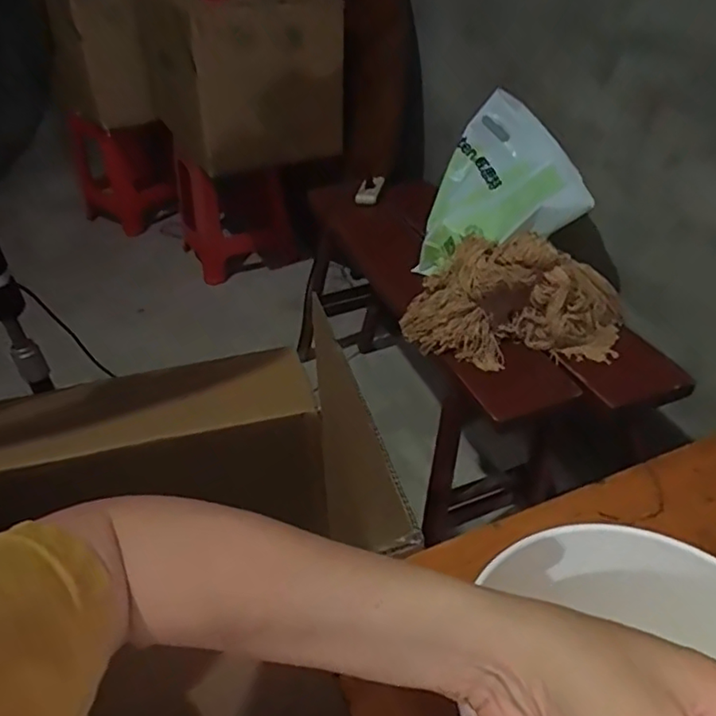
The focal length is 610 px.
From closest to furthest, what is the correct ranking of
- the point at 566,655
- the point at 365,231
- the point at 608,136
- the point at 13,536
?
the point at 566,655 < the point at 13,536 < the point at 608,136 < the point at 365,231

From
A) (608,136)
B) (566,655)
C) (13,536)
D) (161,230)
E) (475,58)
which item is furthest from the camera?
(161,230)

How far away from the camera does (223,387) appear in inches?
43.46

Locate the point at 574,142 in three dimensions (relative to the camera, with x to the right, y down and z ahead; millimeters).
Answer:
(438, -437, 1227)

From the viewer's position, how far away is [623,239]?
44.84 inches

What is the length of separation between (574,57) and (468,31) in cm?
23.9

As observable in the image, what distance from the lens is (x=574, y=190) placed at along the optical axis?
104.4 cm

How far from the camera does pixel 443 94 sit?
60.13 inches

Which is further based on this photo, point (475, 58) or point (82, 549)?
point (475, 58)

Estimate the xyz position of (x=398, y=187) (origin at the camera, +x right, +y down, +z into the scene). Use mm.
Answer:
(102, -433, 1539)

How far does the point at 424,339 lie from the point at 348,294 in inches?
27.80

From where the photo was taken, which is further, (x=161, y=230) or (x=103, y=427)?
(x=161, y=230)

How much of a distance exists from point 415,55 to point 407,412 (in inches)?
37.30

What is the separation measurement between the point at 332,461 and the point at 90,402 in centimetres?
43.6

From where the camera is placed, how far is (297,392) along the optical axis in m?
1.03

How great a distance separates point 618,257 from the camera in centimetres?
114.8

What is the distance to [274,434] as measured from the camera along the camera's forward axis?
1022 millimetres

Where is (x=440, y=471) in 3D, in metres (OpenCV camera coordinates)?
(0.146, 0.201, 1.076)

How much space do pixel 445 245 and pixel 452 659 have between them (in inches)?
39.42

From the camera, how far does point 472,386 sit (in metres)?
0.98

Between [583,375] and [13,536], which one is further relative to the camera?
[583,375]

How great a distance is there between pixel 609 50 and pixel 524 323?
0.51 meters

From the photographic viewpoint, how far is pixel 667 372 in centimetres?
92.9
